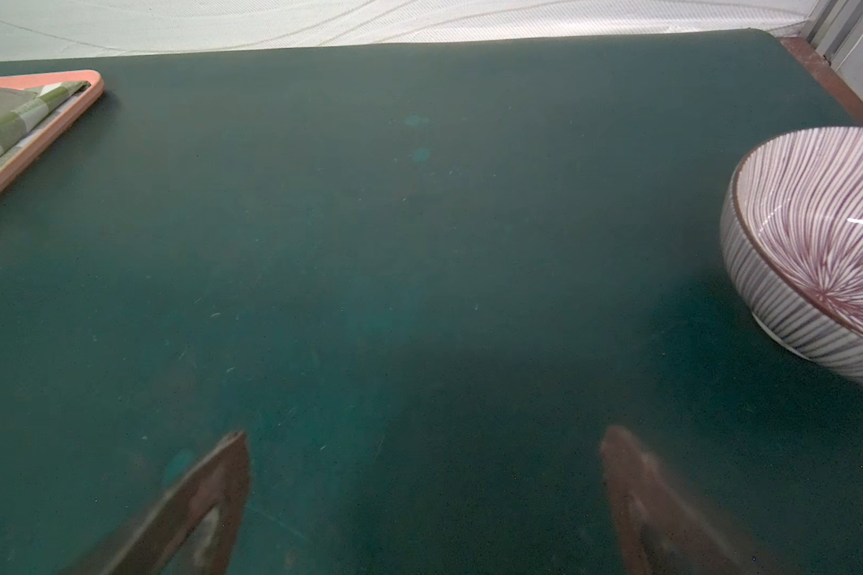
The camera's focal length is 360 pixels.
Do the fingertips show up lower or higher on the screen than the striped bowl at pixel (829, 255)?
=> In the camera image, the fingertips appear lower than the striped bowl at pixel (829, 255).
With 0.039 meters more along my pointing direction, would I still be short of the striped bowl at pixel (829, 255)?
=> yes
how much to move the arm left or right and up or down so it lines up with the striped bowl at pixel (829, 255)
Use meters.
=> Adjust 0.200 meters right and 0.006 meters up.
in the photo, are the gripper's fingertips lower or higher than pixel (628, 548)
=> The gripper's fingertips are higher in the photo.
